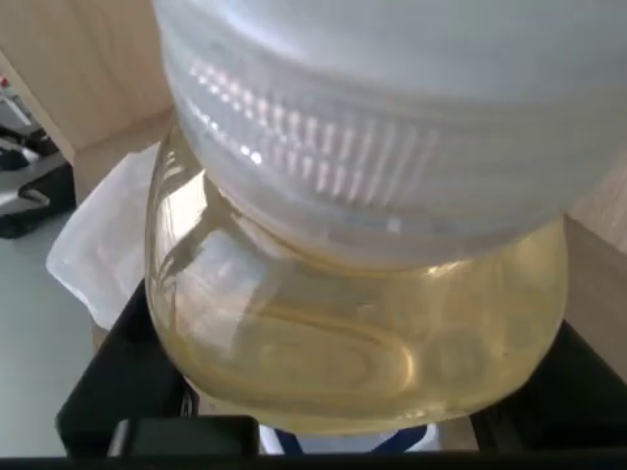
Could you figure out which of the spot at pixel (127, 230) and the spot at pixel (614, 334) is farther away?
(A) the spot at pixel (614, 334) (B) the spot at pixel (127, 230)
B
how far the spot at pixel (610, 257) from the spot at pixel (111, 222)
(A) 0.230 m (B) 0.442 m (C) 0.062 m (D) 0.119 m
B
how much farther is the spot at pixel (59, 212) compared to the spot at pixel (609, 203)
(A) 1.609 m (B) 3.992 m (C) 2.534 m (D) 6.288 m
A
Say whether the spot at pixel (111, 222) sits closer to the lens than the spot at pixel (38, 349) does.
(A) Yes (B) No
A
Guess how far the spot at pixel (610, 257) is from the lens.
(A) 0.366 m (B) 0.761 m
A
